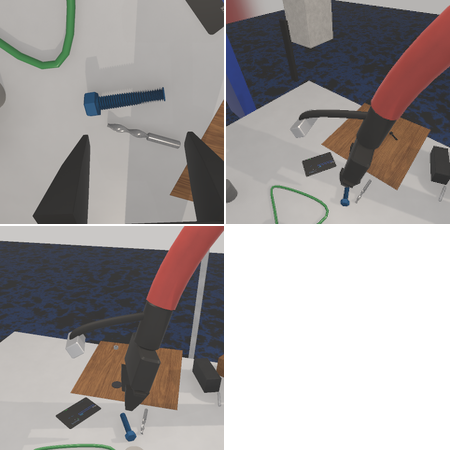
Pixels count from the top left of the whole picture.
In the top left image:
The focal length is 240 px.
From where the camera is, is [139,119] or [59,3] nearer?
[59,3]

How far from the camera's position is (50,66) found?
192 millimetres

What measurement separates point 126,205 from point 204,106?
0.465 feet

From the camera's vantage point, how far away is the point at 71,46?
0.19 metres

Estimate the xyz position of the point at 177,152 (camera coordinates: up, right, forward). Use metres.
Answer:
(-0.039, 0.063, 0.225)

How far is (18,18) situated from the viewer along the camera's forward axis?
7.21 inches

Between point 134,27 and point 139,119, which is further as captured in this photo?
point 139,119

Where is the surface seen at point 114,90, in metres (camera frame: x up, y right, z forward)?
(0.018, 0.002, 0.202)

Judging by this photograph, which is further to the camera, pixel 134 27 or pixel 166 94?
pixel 166 94

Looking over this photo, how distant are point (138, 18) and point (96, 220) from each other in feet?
0.74

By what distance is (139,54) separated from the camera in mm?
186

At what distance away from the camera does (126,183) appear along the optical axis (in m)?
0.25

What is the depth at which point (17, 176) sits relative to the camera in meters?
0.26

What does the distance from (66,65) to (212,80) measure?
0.12m

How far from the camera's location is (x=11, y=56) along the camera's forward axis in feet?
0.65

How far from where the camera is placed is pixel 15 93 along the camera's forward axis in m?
0.21

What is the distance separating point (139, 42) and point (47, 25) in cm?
7.1
